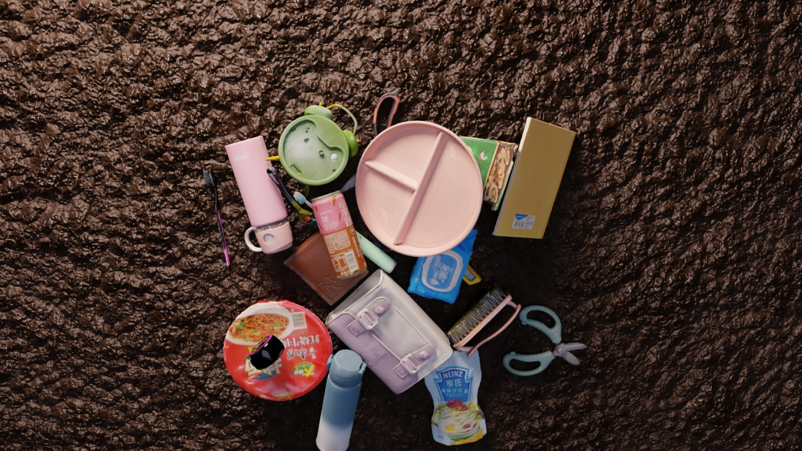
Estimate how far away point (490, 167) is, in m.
0.94
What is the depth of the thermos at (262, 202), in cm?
99.4
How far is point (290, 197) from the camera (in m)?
0.97
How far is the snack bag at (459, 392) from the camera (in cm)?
112.3
